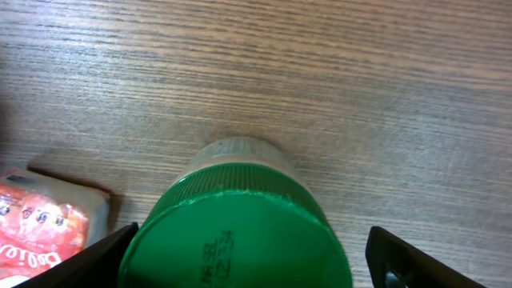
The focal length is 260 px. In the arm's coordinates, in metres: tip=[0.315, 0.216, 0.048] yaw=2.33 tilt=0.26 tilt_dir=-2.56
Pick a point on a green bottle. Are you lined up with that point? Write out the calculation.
Green bottle: pixel (235, 232)
Spot straight below the gripper: (252, 238)
Offset right in the image: about -0.005 m
Offset up in the image: about 0.016 m
Image right, in the arm's axes = (cos(yaw), sin(yaw)) = (cos(2.33), sin(2.33)) = (-0.688, 0.725)
Image up, in the arm's axes = (-sin(yaw), cos(yaw)) = (-0.725, -0.688)
Move = offset right * image right + offset up * image up = -0.005 * (-0.688, 0.725) + 0.016 * (-0.725, -0.688) = (-0.008, -0.015) m
Goal = tip + move = (0.315, 0.216) + (-0.008, -0.015) = (0.307, 0.201) m
Length of the move = sqrt((-0.008)^2 + (-0.015)^2) = 0.017 m
Lined up (within 0.02 m)? 0.017 < 0.02, so yes
